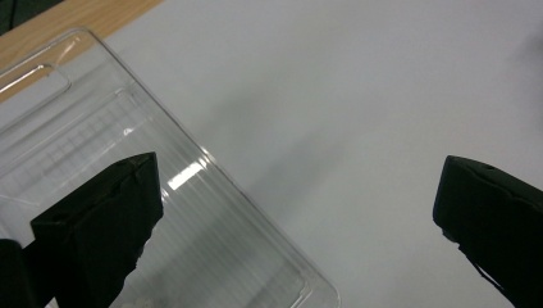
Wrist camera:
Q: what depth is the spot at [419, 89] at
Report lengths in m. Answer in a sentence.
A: The camera is separated from the spot at [419, 89] by 0.288 meters.
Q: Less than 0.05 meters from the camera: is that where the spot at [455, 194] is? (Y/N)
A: N
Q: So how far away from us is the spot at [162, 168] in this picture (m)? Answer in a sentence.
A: The spot at [162, 168] has a depth from the camera of 0.245 meters.
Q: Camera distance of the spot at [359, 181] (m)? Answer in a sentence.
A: Along the camera's viewing axis, the spot at [359, 181] is 0.253 meters out.
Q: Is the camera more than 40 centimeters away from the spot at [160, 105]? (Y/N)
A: N
